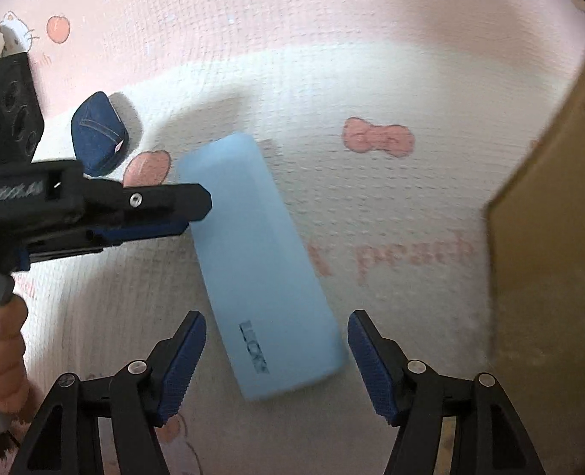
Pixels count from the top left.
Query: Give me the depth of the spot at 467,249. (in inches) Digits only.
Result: 6
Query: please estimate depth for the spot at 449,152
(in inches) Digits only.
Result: 7
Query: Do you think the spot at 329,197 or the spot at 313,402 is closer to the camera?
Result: spot at 313,402
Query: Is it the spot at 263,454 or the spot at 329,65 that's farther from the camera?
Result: spot at 329,65
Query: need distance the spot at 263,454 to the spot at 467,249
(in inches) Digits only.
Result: 7
